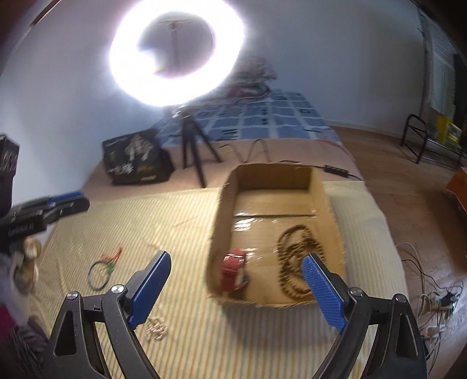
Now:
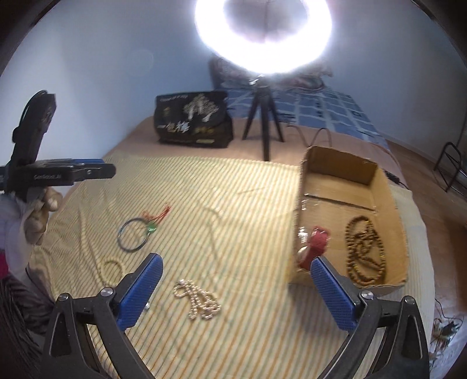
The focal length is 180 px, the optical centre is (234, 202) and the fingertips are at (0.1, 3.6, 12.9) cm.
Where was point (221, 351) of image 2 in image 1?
[174, 365]
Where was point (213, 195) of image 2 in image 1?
[155, 231]
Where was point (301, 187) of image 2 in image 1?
[218, 214]
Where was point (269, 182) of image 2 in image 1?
[203, 210]
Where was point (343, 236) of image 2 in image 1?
[275, 250]
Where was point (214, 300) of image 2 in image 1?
[161, 323]
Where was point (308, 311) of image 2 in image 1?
[243, 328]
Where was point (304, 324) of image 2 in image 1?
[241, 339]
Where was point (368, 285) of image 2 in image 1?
[305, 297]
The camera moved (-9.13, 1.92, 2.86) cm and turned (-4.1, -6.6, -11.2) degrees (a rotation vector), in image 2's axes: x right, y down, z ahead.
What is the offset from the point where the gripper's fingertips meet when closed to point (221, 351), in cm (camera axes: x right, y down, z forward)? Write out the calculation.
Match in image 1: (174, 365)
Lens distortion: too large to triangulate
Depth: about 16.1 cm
Right of the camera: about -1.6 cm
Down from the camera: about 18.0 cm
From the fingertips = (right, down, depth) - fingertips = (-1.6, 18.0, 16.1) - (0.1, 3.6, 12.9) = (-1.7, 14.4, 3.2) cm
Between the fingers? no
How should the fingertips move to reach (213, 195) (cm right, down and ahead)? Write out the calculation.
Match in image 1: (155, 231)
Lens distortion: too large to triangulate
Depth: about 33.8 cm
Right of the camera = (x - centre x) * depth / focal length = (213 - 234) * 33.8 / 180 = -3.9 cm
Down from the camera = (y - centre y) * depth / focal length = (195 - 202) * 33.8 / 180 = -1.3 cm
From the fingertips = (right, down, depth) - fingertips = (-3.9, -1.3, 33.8) - (0.1, 3.6, 12.9) = (-4.0, -4.9, 20.9) cm
Between the fingers? no
